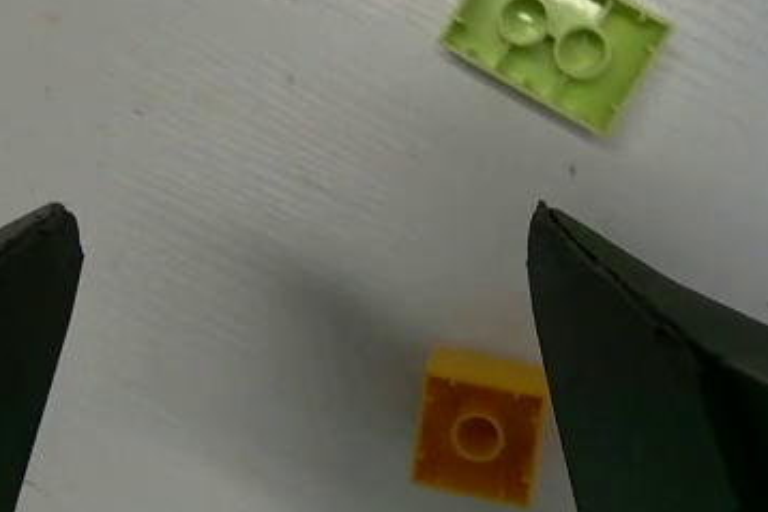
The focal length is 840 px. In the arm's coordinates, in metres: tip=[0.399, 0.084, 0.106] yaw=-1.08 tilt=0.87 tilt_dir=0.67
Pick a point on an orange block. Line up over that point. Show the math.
Orange block: pixel (481, 418)
Going straight down, the gripper lands at: (384, 181)
Gap right in the picture ≈ 0.028 m
Gap up in the picture ≈ -0.059 m
Picture right, in the arm's axes = (cos(yaw), sin(yaw)) = (cos(-1.08), sin(-1.08)) = (0.471, -0.882)
Picture up, in the arm's axes = (-sin(yaw), cos(yaw)) = (0.882, 0.471)
Move = gap right · picture right + gap up · picture up = 0.028 · (0.471, -0.882) + (-0.059) · (0.882, 0.471) = (-0.039, -0.052) m
New position = tip + move = (0.399, 0.084) + (-0.039, -0.052) = (0.360, 0.032) m
Length of the move = √((-0.039)² + (-0.052)²) = 0.065 m
Lined up before moving (within 0.02 m)? 0.065 ≥ 0.02, so no
